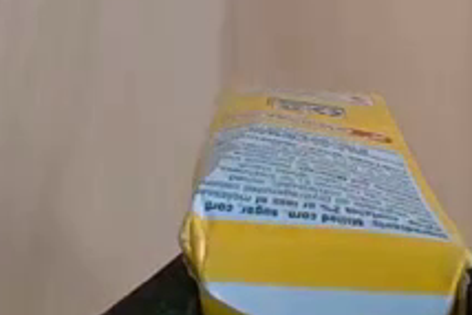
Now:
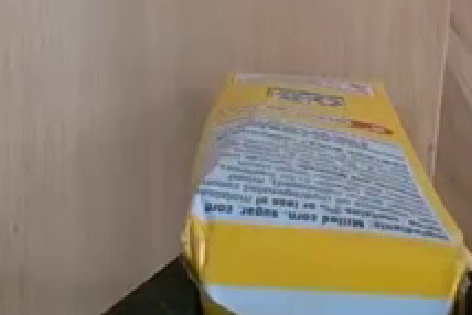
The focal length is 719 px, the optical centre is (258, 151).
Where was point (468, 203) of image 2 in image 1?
out of view
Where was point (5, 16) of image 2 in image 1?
[134, 238]
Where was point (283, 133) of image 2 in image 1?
moved
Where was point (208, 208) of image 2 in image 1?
moved
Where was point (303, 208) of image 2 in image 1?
moved
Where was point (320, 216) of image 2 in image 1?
moved
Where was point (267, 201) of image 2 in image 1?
moved
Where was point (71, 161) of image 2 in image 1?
out of view
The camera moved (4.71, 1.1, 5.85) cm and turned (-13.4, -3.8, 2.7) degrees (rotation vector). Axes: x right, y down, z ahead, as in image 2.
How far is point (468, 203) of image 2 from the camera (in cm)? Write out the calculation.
Same point in image 1: out of view, so can't triangulate
Estimated depth ≈ 36.3 cm
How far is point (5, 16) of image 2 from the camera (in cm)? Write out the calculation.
Same point in image 1: (134, 238)
Lens distortion: small
With the camera's turn undone = (134, 238) rotated by (13.4, 3.8, -2.7) degrees = (183, 74)
Disparity in x = 183 − 5 = 178 px
Pixels from centre = 183 − 258 = -75 px
Depth = (focal length × move right − pixels from centre × move ahead) ÷ disparity = (719 × 4.71 − (-75) × 5.85) ÷ 178 = (3386.49 − (-438.75)) ÷ 178 = 3825.24 ÷ 178 = 21.5 cm
